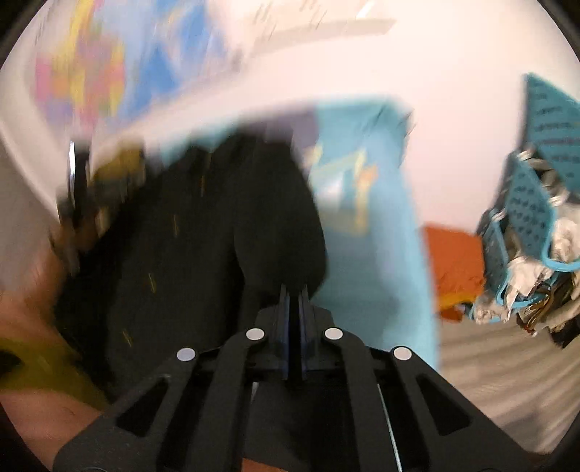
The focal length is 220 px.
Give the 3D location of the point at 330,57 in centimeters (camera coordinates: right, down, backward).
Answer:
(7.0, -31.5, -29.9)

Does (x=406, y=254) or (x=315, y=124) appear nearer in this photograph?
(x=406, y=254)

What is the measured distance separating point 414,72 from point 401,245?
1.111 ft

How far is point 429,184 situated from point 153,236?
0.608 m

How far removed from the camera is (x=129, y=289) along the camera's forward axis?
0.858 ft

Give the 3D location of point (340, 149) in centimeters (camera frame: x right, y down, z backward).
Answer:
(8.3, -14.2, -34.4)

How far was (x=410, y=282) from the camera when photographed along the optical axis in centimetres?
18.0

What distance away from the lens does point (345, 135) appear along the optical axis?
1.316 ft

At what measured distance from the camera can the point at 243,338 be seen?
0.245 feet

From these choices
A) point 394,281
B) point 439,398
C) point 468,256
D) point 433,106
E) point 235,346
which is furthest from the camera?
point 468,256

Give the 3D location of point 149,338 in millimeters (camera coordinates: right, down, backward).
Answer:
(-167, 122, -205)

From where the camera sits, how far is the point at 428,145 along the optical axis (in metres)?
0.393

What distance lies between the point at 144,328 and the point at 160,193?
0.250 meters

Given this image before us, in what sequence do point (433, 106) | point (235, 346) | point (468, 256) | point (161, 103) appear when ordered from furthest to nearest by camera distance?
point (468, 256), point (161, 103), point (433, 106), point (235, 346)

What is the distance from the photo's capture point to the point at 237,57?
1.033 ft

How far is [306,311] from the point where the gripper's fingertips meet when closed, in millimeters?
37

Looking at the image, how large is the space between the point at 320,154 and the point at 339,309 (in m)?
0.258

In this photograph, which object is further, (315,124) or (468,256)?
(468,256)

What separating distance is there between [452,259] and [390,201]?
0.489 m

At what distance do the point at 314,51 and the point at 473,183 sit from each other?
1.621 feet

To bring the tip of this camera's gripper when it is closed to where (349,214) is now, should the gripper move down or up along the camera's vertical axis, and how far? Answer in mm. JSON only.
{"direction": "up", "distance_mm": 60}

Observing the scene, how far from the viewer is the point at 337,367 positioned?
6.5 cm

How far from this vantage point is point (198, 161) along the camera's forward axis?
0.370 metres

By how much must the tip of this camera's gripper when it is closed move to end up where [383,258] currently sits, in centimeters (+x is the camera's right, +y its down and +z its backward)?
(8.8, -1.5, -7.2)

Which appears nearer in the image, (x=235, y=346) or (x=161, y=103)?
(x=235, y=346)

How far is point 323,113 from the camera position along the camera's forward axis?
387mm

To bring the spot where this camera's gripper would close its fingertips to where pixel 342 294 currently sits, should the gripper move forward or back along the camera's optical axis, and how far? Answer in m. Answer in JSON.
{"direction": "forward", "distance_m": 0.065}
